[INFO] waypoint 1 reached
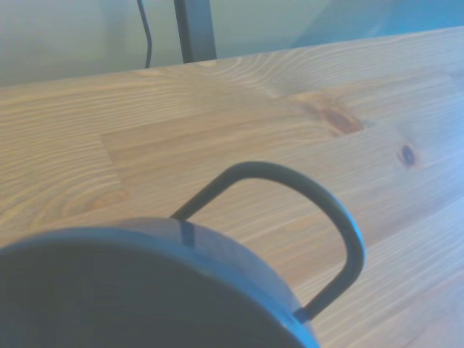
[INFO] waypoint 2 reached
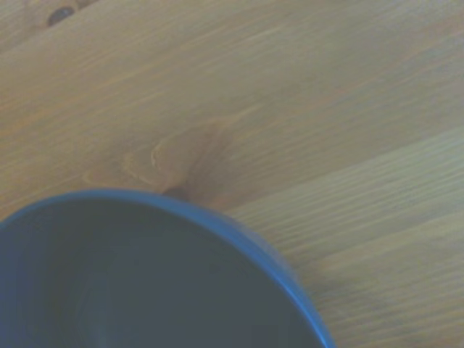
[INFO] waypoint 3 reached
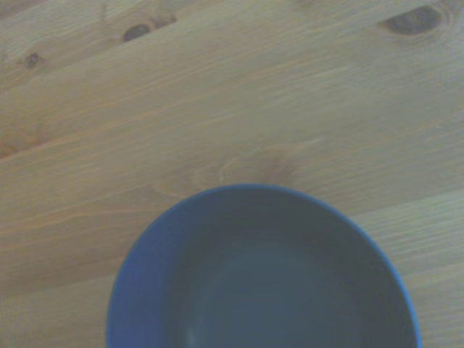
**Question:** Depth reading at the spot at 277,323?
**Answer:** Roughly 21.1 cm

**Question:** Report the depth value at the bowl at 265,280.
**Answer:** Roughly 21.6 cm

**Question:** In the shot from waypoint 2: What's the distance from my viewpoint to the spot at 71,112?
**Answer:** Roughly 24.2 cm

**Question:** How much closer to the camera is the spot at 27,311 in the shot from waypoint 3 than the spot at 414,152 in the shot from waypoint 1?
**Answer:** 8.9 cm

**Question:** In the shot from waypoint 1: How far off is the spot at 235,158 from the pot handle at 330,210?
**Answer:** Roughly 17.4 cm

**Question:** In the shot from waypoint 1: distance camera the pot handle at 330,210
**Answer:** Roughly 11.3 cm

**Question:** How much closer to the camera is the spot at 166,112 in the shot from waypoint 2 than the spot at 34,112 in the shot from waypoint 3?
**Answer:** 6.8 cm

